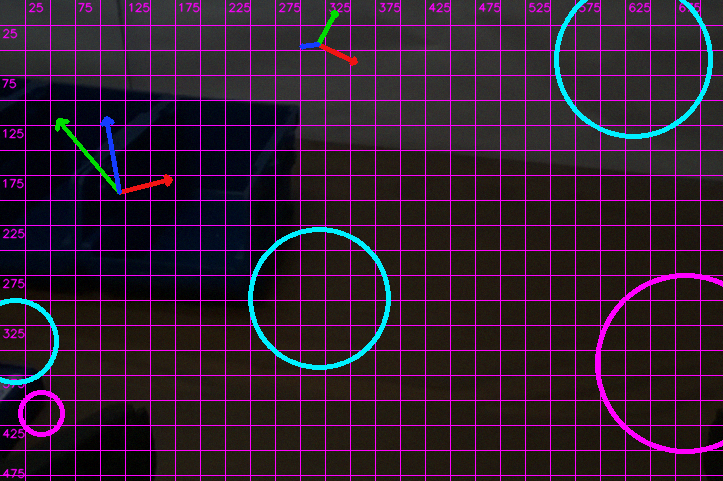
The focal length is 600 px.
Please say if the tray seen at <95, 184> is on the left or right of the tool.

left

